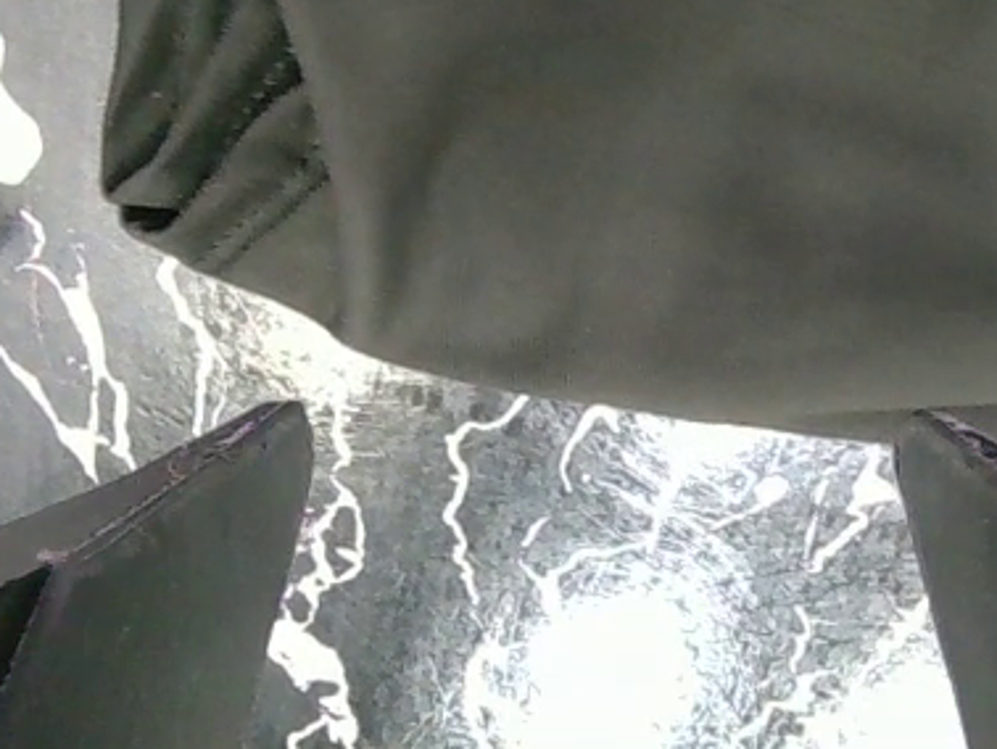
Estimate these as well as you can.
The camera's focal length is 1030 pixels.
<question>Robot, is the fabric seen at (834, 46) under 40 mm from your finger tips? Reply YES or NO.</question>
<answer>NO.</answer>
